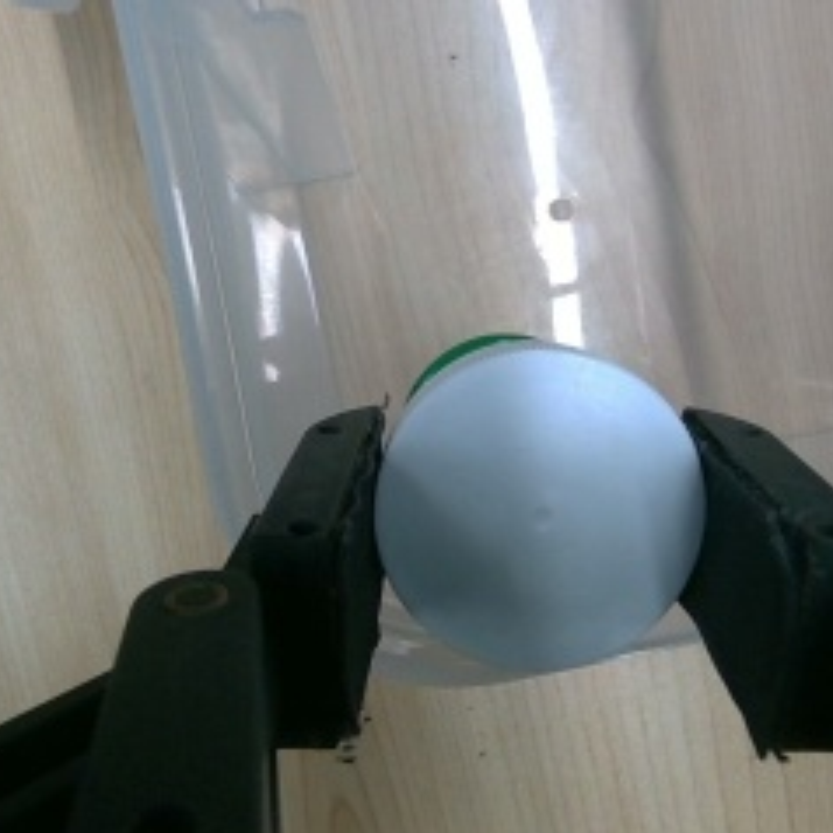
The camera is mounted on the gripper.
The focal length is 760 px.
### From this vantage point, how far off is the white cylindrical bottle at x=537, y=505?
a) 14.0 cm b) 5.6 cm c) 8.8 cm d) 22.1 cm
c

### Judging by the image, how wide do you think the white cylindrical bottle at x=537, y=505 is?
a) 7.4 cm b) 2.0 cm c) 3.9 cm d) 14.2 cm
c

